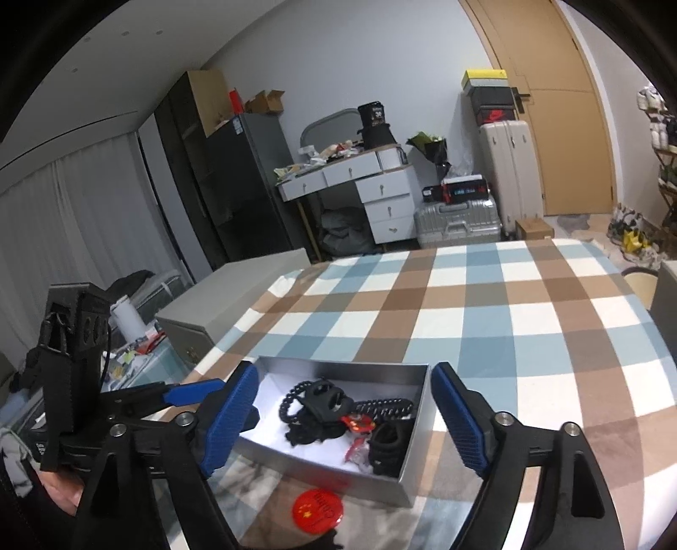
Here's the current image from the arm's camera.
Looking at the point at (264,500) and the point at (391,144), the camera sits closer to the point at (264,500).
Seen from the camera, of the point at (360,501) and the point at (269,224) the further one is the point at (269,224).
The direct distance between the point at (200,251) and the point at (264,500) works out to 3.01m.
